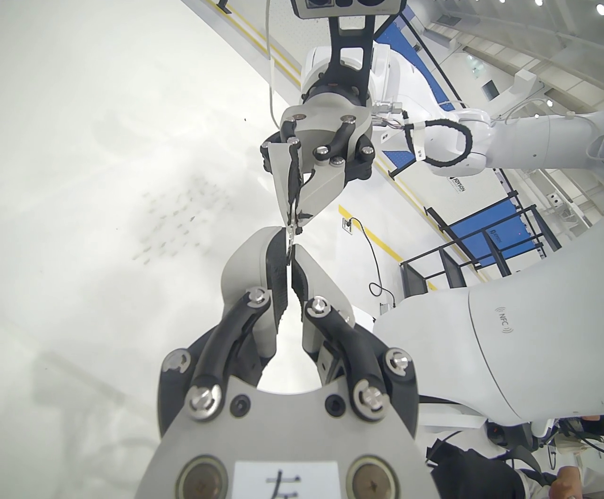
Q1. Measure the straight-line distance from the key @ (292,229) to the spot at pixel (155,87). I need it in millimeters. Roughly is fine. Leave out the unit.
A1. 338

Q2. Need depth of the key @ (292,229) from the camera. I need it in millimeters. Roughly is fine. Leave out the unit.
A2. 143

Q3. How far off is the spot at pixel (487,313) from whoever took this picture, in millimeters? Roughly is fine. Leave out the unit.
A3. 328

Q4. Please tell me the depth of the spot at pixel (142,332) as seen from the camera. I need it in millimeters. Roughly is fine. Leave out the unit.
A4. 190

